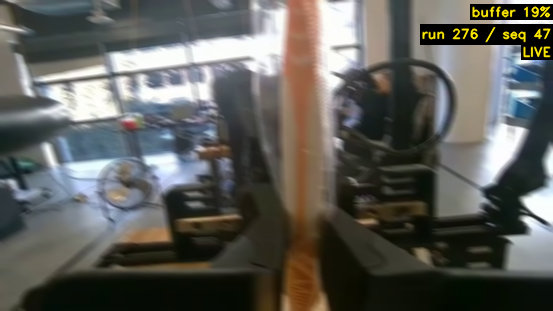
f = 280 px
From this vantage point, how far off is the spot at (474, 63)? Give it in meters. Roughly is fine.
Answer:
4.1 m
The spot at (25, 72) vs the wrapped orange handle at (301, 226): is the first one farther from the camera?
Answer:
yep
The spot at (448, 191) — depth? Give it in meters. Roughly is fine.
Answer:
3.0 m
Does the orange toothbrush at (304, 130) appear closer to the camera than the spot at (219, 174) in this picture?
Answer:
yep
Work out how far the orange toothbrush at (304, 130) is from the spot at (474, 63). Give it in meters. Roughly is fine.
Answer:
5.2 m
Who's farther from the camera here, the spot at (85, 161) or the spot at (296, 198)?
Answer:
the spot at (85, 161)
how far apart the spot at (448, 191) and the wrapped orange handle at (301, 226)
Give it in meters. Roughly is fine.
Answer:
3.5 m
